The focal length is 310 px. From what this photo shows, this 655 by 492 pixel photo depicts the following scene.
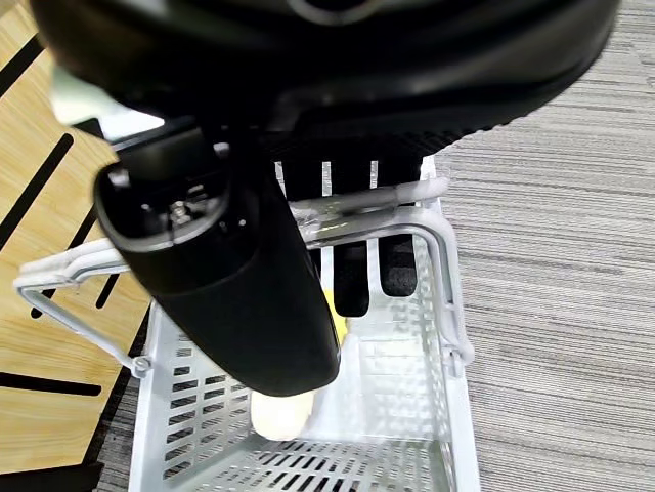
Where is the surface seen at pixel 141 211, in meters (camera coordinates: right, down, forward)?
(-0.033, -0.008, 0.055)

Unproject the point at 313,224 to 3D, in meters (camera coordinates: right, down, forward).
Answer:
(-0.004, -0.011, 0.104)

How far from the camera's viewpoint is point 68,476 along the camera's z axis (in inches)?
18.00

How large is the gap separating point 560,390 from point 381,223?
606 millimetres

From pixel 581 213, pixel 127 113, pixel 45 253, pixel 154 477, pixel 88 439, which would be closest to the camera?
pixel 127 113

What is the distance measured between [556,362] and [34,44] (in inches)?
35.13

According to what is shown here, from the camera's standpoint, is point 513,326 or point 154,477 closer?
point 154,477

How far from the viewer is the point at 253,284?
61 millimetres

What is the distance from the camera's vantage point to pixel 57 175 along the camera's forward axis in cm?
41.1

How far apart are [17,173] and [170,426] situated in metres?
0.349

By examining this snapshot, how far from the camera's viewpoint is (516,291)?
1.976ft

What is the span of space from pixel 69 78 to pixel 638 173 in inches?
39.48

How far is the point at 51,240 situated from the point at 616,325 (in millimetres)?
911

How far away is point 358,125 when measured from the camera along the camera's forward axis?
0.056 meters

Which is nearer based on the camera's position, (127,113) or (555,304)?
(127,113)

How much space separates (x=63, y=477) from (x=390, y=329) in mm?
530

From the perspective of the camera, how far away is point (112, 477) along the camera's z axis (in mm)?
533

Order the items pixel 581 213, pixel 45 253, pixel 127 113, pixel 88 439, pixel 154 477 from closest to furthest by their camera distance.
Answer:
pixel 127 113, pixel 154 477, pixel 45 253, pixel 88 439, pixel 581 213

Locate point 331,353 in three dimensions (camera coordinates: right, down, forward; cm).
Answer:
(0.1, 2.8, 8.8)

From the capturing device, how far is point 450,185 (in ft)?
2.411

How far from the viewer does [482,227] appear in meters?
0.674

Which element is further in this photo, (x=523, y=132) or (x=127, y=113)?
(x=523, y=132)

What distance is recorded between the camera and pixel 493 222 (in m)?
0.675
